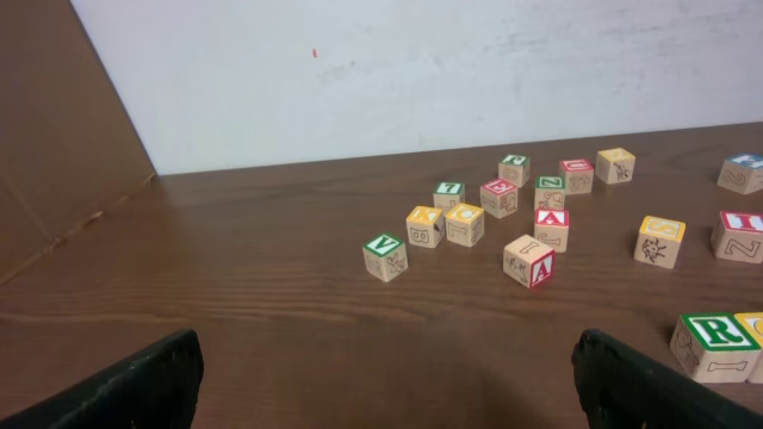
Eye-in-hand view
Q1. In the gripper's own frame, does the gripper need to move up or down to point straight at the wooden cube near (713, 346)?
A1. down

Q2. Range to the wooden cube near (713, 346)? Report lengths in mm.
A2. 227

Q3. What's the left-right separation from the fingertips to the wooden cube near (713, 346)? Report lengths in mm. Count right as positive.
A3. 196

